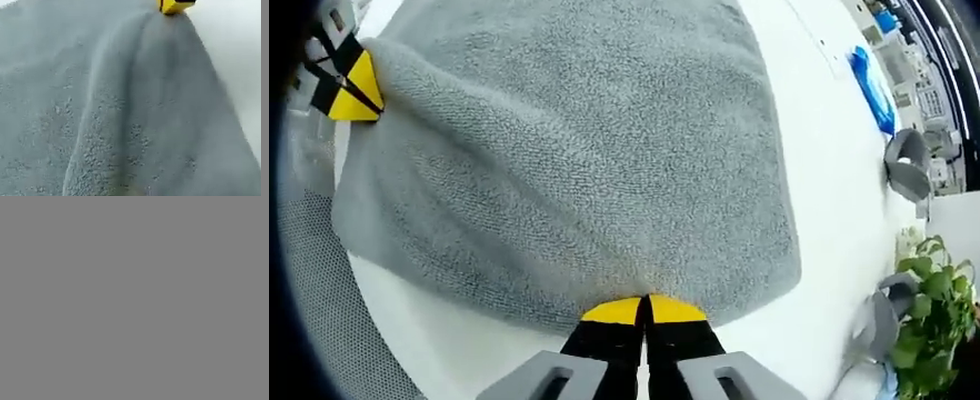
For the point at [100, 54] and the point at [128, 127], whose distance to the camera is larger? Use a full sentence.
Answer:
In this photo, of the point at [100, 54] and the point at [128, 127], the more distant one is the point at [100, 54].
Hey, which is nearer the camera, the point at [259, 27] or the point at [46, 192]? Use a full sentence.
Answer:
Of the point at [259, 27] and the point at [46, 192], nearest the camera position is the point at [46, 192].
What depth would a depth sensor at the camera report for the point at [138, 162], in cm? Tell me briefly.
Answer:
The point at [138, 162] sits 12.6cm from the camera.
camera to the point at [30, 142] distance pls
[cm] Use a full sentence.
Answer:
In this image, the depth of the point at [30, 142] is roughly 13.3cm.
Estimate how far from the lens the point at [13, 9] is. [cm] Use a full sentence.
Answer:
Along the camera's viewing axis, the point at [13, 9] is 21.9cm out.
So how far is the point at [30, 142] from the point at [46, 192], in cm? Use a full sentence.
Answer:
The vector from the point at [30, 142] to the point at [46, 192] has a length of 3.9cm.
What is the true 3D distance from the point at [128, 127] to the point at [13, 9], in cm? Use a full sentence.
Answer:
Taking depth into account, the point at [128, 127] and the point at [13, 9] are 22.9cm apart.
